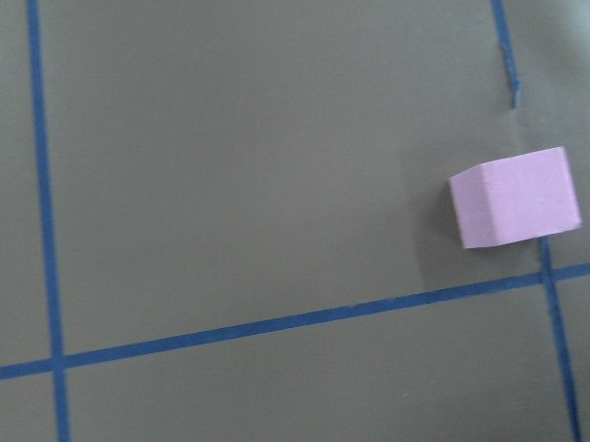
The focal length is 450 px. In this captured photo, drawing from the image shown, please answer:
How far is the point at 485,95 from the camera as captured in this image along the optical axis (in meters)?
0.391

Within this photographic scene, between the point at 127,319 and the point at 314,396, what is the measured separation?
0.528 ft

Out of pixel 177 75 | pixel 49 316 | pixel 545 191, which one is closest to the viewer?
pixel 545 191

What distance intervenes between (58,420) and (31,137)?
227 mm

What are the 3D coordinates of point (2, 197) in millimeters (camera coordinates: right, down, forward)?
(-237, -19, 364)

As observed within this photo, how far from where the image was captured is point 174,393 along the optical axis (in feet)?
1.159

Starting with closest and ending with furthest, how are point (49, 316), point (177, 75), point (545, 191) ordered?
1. point (545, 191)
2. point (49, 316)
3. point (177, 75)

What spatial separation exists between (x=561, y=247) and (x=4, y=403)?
465 mm

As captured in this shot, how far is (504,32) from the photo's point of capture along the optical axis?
398mm

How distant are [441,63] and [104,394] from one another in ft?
1.274

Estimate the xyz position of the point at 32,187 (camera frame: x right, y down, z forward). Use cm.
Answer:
(-21.3, -2.7, 36.6)

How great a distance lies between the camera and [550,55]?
39.7 centimetres

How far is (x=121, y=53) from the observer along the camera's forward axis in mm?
381

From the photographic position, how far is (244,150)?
37.7 cm

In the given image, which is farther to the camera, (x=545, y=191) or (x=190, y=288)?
(x=190, y=288)

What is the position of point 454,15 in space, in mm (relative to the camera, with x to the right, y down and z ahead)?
(139, -180, 398)

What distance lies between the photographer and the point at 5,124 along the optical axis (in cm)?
37.0

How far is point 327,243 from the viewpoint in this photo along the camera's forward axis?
1.219 ft

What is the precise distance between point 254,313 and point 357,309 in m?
0.083

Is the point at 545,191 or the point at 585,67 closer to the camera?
the point at 545,191

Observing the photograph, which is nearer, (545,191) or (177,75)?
(545,191)

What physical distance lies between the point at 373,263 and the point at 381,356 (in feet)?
0.245

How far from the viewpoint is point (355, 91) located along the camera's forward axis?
38.6 centimetres
